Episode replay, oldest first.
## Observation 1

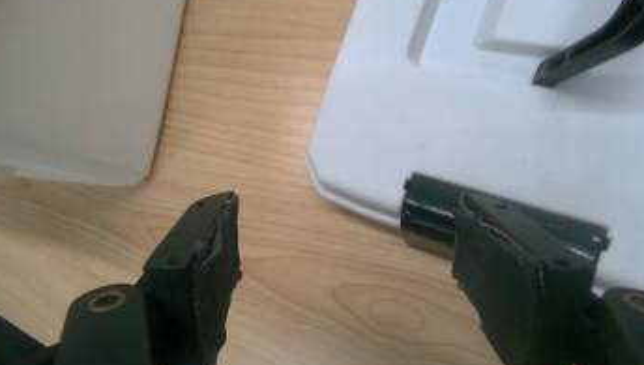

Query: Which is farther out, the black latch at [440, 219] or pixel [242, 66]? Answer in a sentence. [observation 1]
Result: Of the black latch at [440, 219] and pixel [242, 66], the one with the larger depth is pixel [242, 66].
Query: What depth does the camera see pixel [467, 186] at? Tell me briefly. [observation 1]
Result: Measured from the camera, pixel [467, 186] is 6.2 inches away.
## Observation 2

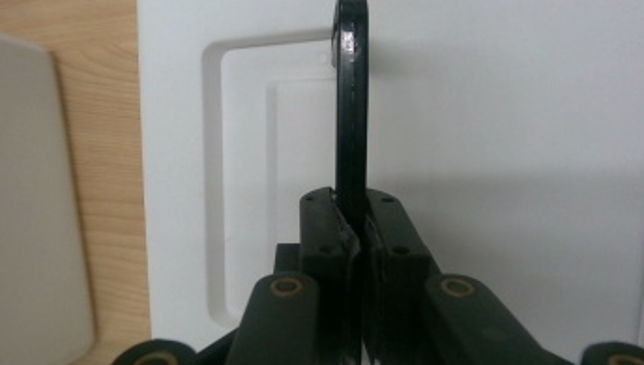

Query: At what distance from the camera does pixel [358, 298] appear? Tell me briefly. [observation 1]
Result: Pixel [358, 298] lies at roughly 7.7 inches from the camera.
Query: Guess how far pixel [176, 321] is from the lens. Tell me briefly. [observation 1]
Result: From the lens, pixel [176, 321] is about 2.8 inches away.
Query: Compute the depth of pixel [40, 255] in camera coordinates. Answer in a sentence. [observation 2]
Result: Seen from the camera, pixel [40, 255] lies at a depth of 9.6 inches.
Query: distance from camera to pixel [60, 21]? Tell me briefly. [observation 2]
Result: Measured from the camera, pixel [60, 21] is 10.8 inches away.
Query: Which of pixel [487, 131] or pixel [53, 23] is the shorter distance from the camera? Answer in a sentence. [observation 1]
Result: Of the two, pixel [487, 131] and pixel [53, 23], the one nearest the camera is pixel [487, 131].
